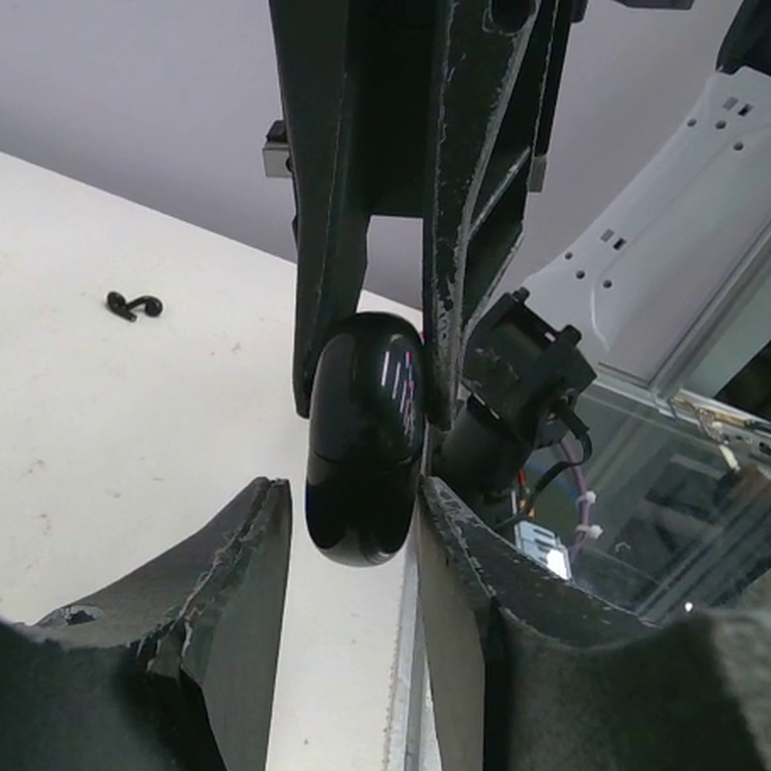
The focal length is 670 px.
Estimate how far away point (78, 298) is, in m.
0.541
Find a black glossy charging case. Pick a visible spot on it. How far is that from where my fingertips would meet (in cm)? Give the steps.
Where the fingertips would meet: at (351, 492), depth: about 14.9 cm
Black glossy charging case: at (359, 425), depth: about 11.7 cm
Forward = object depth - fingertip depth = 11.7 - 14.9 = -3.2 cm
Right of the fingertips: about 0.1 cm
Down from the fingertips: about -1.6 cm
Straight-line distance = sqrt(forward^2 + right^2 + down^2) = sqrt((-3.2)^2 + 0.1^2 + (-1.6)^2) = 3.6 cm
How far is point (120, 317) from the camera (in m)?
0.540
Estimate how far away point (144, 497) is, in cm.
40.3
